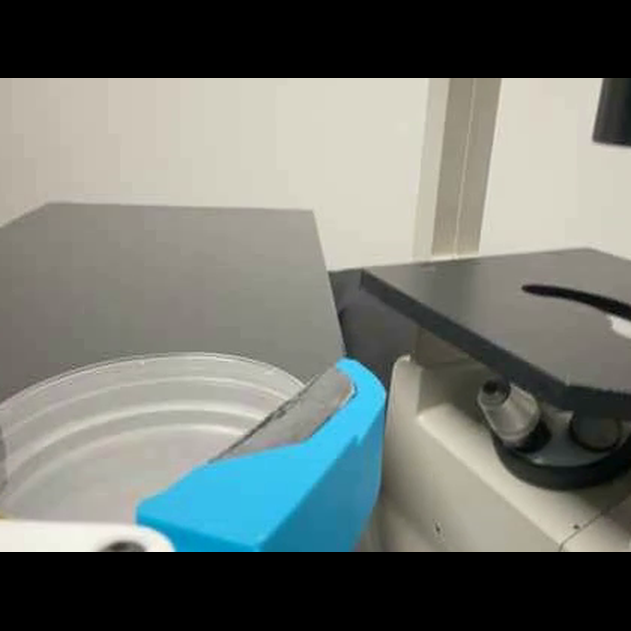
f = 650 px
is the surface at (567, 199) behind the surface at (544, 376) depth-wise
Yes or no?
Yes.
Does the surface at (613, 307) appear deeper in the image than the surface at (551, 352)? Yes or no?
Yes.
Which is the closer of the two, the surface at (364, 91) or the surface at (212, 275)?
The surface at (212, 275).
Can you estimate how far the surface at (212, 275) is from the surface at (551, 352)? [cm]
23.8 centimetres.
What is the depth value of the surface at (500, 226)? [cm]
91.8 centimetres.
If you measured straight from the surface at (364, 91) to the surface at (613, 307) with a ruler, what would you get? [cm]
67.1 centimetres.
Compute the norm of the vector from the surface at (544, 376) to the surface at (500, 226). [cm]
71.9 centimetres.
